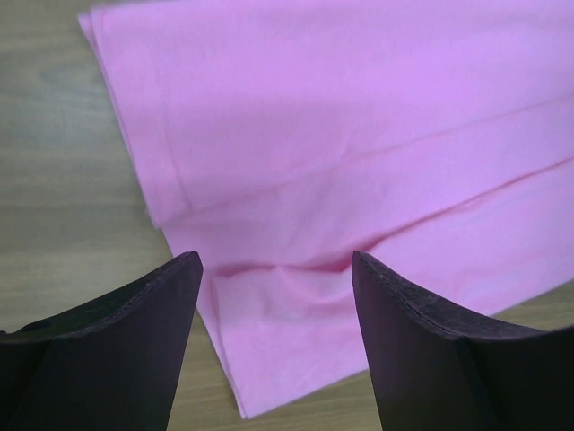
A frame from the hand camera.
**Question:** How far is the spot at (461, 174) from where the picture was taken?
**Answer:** 9.4 in

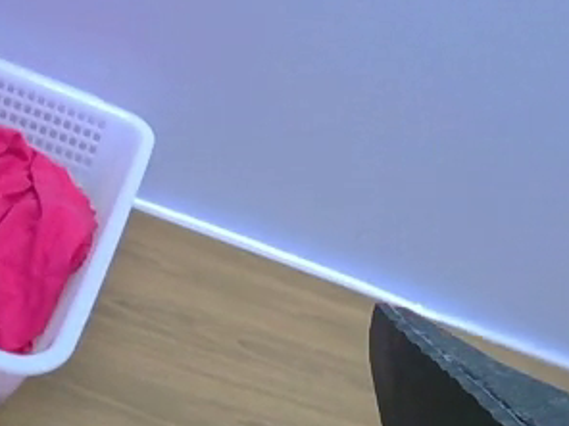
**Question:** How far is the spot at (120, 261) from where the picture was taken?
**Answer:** 27.7 in

